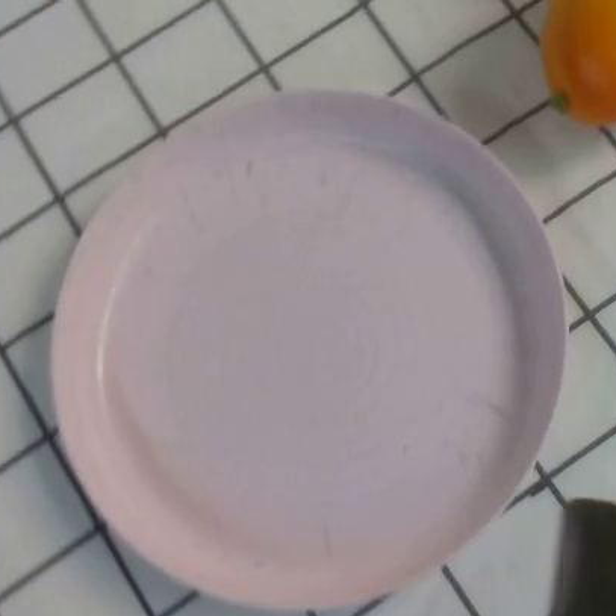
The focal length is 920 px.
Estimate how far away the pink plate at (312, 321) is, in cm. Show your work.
Physical size ≈ 18.7 cm
Edge pixels: (64, 438), (554, 265)
Size in pixels = sqrt((554 - 64)^2 + (438 - 265)^2) = 520 px
Depth = focal length * physical size / size in pixels = 920 * 18.7 / 520 = 33.1 cm
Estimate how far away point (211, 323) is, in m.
0.35
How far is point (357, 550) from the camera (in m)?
0.33
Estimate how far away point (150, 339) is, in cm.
35.4
